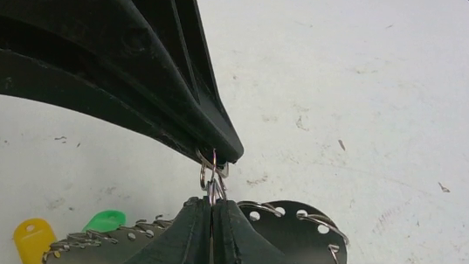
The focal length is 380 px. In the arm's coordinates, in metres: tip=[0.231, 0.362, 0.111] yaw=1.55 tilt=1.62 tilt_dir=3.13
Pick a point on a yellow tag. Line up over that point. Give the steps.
Yellow tag: at (32, 233)
Going straight down, the gripper lands at: (211, 209)
Offset right in the image ≈ -0.100 m
Offset up in the image ≈ 0.038 m (measured parallel to the ground, though from here the point appears below the landing spot)
Image right, in the arm's axes = (cos(yaw), sin(yaw)) = (cos(1.55), sin(1.55)) = (0.021, 1.000)
Image up, in the arm's axes = (-sin(yaw), cos(yaw)) = (-1.000, 0.021)
Move = offset right × image right + offset up × image up = -0.100 × (0.021, 1.000) + 0.038 × (-1.000, 0.021) = (-0.040, -0.099) m
New position = tip + move = (0.231, 0.362) + (-0.040, -0.099) = (0.191, 0.263) m
Distance to move = √((-0.040)² + (-0.099)²) = 0.107 m
Lined up to begin with (within 0.02 m)? 0.107 ≥ 0.02, so no
